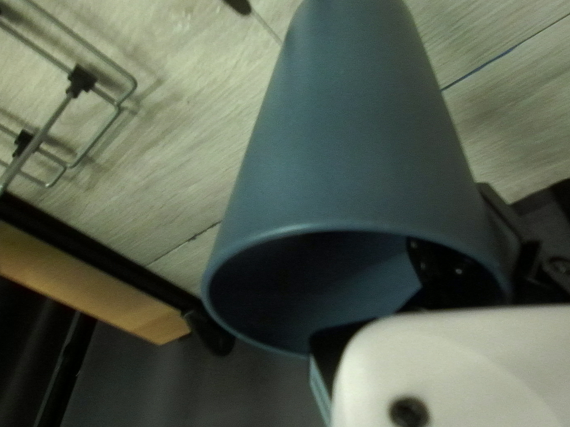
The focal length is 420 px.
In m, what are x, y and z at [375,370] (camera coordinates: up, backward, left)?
(-0.027, -0.074, -0.016)

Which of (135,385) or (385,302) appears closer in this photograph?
(385,302)

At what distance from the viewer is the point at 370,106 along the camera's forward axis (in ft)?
0.383

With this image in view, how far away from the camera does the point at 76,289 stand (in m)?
0.543

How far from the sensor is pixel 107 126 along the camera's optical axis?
354 millimetres

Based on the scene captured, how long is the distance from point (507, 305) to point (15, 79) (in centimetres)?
36.7

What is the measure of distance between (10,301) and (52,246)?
349 mm

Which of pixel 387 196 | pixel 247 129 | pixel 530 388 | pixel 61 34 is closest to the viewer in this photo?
pixel 530 388

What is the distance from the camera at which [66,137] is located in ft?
1.214

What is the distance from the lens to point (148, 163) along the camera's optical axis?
38.9 cm

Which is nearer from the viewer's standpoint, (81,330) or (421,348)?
(421,348)

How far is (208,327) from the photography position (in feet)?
1.847

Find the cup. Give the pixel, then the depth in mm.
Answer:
(351,177), 96 mm

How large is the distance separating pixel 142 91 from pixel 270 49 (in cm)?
10.7

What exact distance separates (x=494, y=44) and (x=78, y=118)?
32.7 cm

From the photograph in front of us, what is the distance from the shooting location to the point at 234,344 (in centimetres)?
60.8

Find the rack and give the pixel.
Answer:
[60,118]

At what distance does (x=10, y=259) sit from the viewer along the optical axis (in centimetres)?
50.0

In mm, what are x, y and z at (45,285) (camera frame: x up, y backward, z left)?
(-90, -539, 301)
